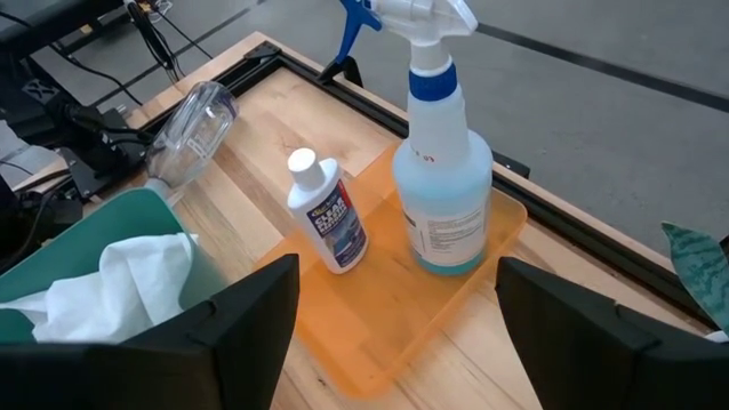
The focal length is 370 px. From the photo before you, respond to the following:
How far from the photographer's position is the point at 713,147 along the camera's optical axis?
140.1 centimetres

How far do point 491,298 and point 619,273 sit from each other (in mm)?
135

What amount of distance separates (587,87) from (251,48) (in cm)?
161.4

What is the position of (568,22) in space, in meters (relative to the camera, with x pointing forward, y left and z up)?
(2.052, -1.140, 1.021)

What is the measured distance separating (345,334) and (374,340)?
0.110ft

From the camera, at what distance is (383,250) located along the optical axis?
0.461 meters

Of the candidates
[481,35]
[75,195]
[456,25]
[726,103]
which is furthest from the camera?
[481,35]

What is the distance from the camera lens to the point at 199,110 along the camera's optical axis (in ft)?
2.011

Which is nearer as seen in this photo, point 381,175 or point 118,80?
point 381,175

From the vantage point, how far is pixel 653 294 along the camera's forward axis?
0.368 metres

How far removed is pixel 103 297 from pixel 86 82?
10.317ft

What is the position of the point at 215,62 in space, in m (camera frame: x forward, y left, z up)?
(0.809, 0.327, 0.314)

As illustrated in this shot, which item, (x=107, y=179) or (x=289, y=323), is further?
(x=107, y=179)

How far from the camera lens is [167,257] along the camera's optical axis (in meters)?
0.411

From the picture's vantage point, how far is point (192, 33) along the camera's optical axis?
2937 millimetres

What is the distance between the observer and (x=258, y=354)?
0.250ft

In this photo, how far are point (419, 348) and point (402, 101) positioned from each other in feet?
5.613

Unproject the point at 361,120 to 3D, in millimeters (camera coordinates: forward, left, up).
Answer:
(607, 4, 138)

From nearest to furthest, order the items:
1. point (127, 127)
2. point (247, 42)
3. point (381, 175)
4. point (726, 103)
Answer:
point (381, 175) < point (127, 127) < point (247, 42) < point (726, 103)

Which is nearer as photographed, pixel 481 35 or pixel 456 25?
pixel 456 25

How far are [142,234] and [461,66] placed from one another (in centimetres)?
193.1

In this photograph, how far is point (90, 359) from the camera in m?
0.036

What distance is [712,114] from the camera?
1.492 m
